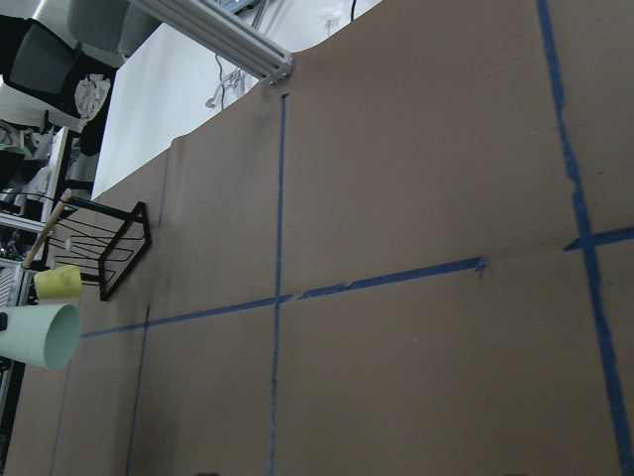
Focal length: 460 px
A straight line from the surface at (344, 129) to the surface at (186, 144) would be 18 inches long.
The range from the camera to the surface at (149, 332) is 35 inches.
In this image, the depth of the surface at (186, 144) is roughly 38 inches.
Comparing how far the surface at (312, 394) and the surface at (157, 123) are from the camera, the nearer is the surface at (312, 394).
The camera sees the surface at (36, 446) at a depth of 47 inches.
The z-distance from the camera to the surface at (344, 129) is 25 inches.
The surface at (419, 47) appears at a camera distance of 22 inches.
